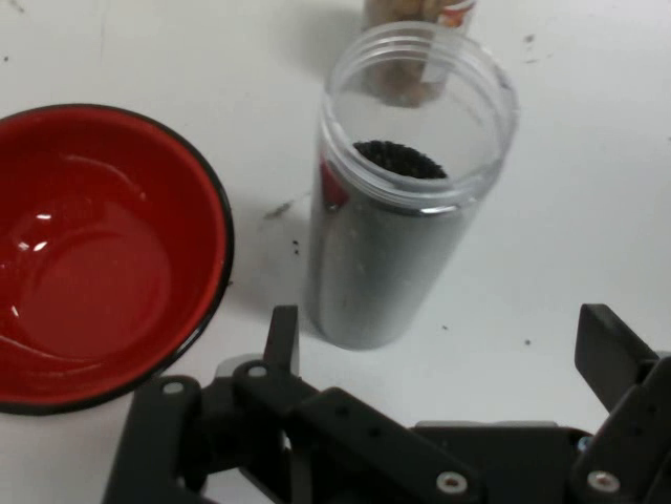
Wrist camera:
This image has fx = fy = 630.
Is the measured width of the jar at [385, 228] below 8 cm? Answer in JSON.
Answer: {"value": true}
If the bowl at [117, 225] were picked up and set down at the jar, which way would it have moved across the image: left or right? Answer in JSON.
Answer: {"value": "right"}
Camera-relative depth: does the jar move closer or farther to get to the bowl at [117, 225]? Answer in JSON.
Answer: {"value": "farther"}
